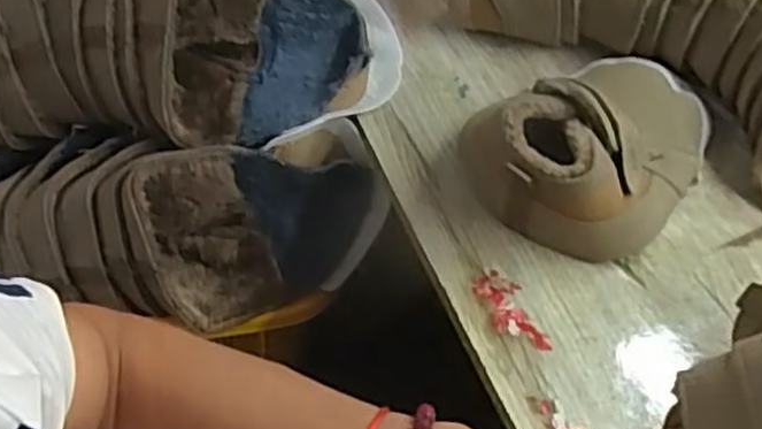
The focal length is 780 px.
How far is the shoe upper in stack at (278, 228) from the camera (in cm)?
70.7
